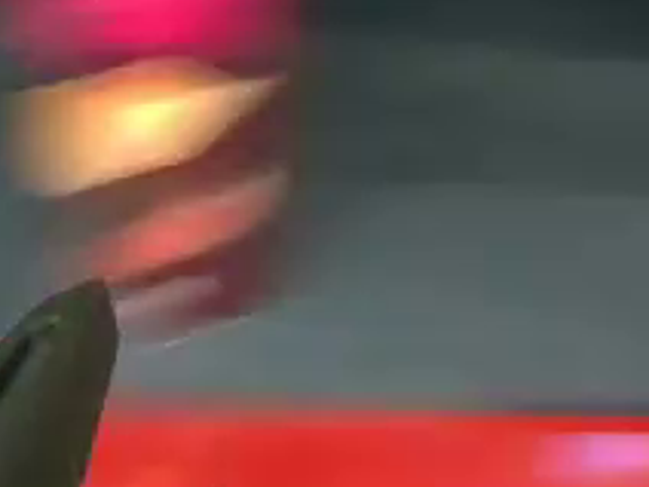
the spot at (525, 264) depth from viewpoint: 415 mm
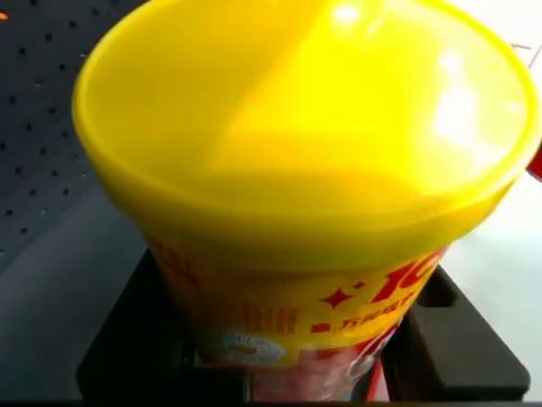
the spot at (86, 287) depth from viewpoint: 292 mm
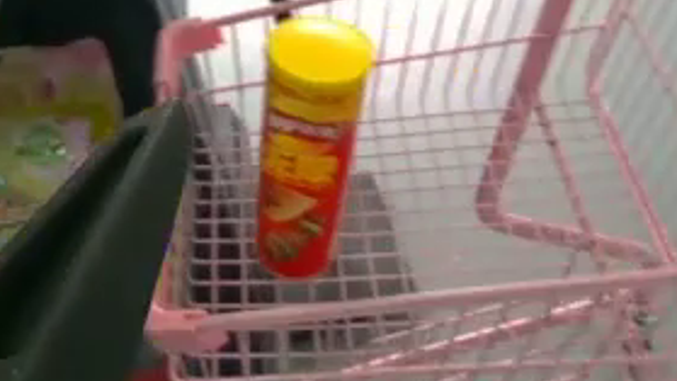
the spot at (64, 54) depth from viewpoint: 705 mm
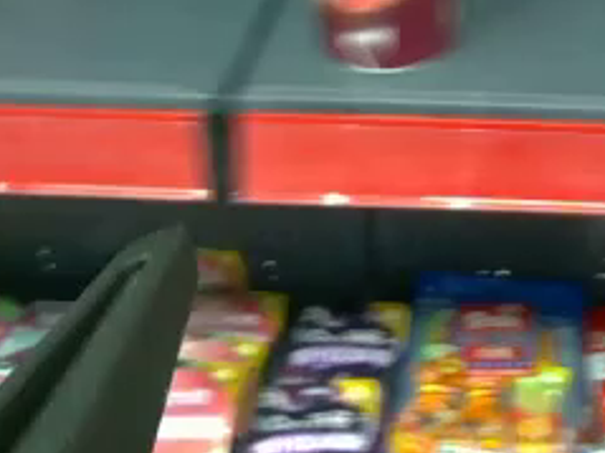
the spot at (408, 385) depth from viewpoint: 721 mm
